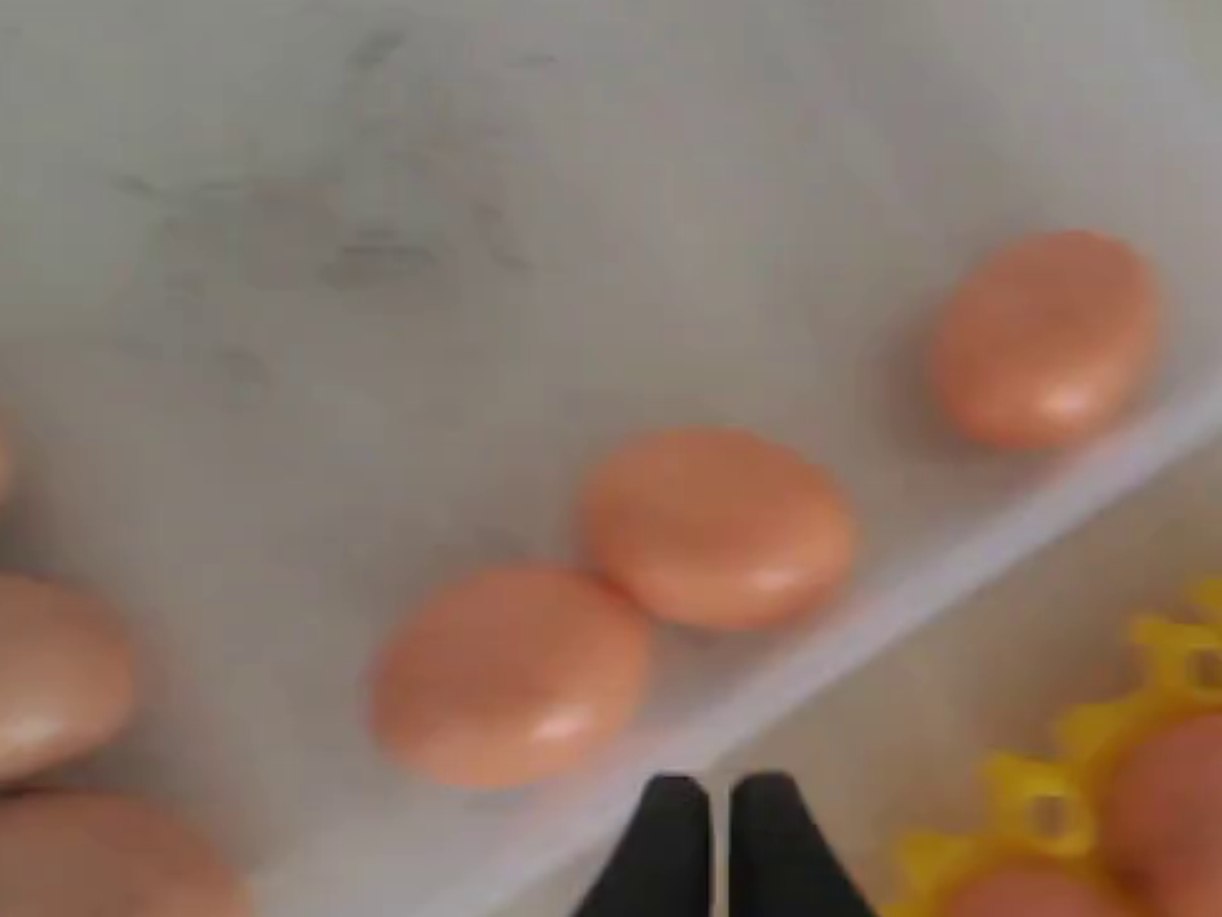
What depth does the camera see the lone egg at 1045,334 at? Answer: 27 cm
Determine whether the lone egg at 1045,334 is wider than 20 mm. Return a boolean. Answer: True
